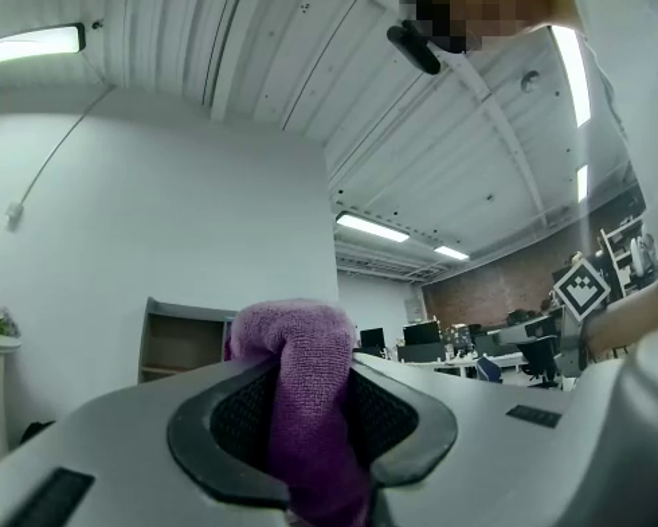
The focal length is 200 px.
Distance of the spot at pixel (392, 109) relative to the spot at pixel (200, 86)? Use feet.
5.4
Distance of the spot at pixel (462, 291) relative to the purple cloth at (308, 390)? Use feet.
19.6
Distance of the spot at pixel (399, 175) relative to the spot at pixel (318, 270)? Use feet.
5.8
Distance of the spot at pixel (472, 222) relative to the spot at pixel (138, 211)? Use feet.
14.6
